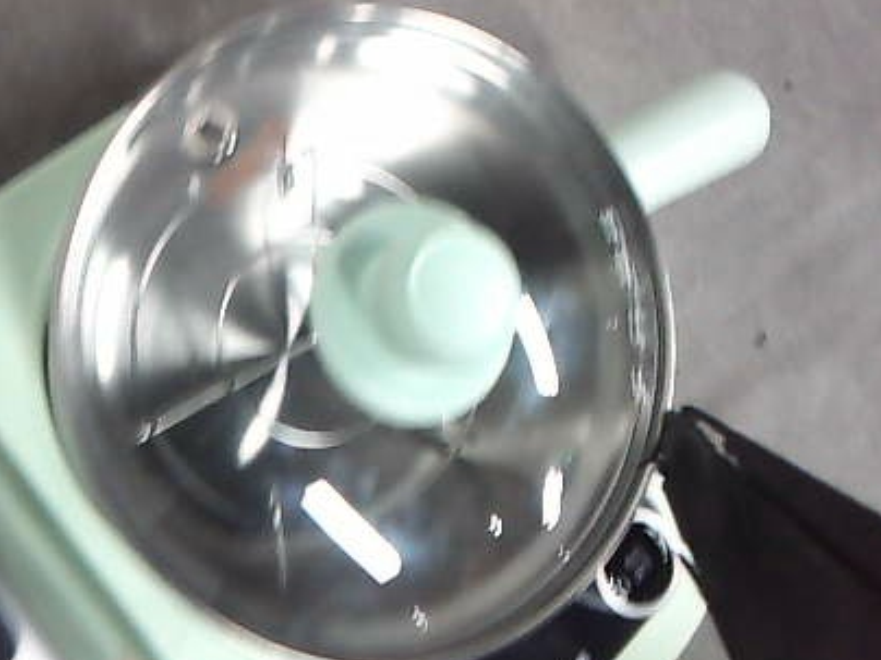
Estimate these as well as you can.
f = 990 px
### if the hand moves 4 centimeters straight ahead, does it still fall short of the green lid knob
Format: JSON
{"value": true}

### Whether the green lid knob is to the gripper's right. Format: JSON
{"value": true}

